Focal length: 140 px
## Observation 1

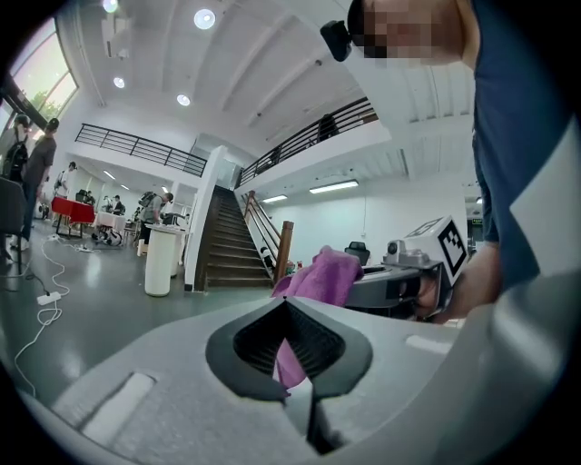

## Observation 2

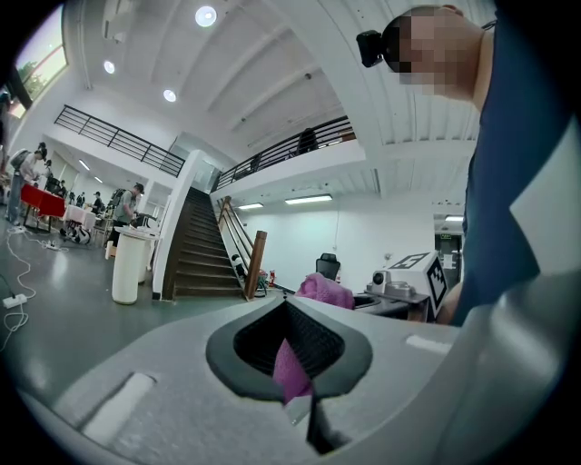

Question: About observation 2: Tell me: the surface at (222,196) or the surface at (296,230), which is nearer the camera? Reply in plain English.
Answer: The surface at (296,230), by the look of it.

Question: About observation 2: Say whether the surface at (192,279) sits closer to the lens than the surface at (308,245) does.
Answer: yes

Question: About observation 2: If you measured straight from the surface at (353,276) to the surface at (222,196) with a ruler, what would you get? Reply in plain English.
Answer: ~14.4 feet

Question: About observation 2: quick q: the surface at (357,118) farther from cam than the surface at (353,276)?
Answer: no

